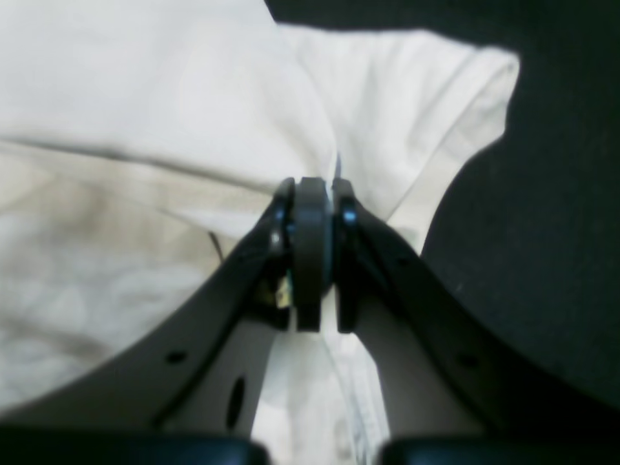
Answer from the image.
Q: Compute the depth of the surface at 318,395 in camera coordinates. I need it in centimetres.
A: 16.1 centimeters, roughly.
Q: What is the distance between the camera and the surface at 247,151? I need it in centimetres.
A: Its depth is about 13.7 centimeters.
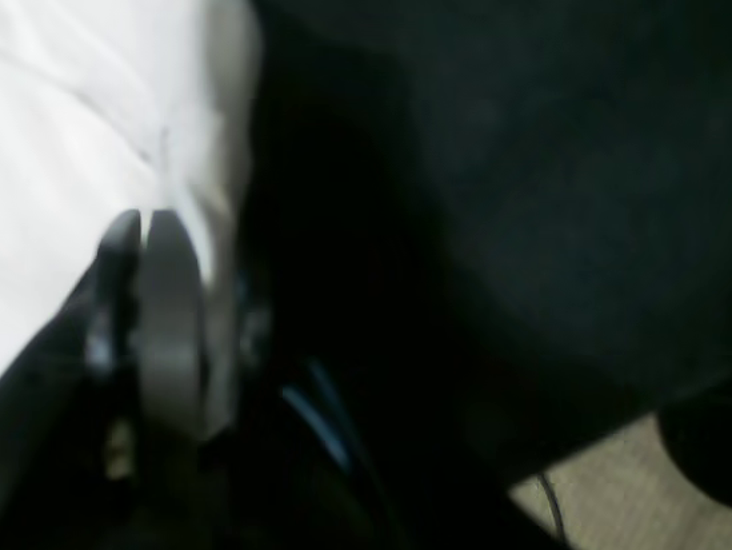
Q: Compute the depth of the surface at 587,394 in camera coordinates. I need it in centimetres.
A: 14.5 centimeters, roughly.
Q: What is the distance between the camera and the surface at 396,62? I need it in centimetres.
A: Its depth is about 14.2 centimeters.
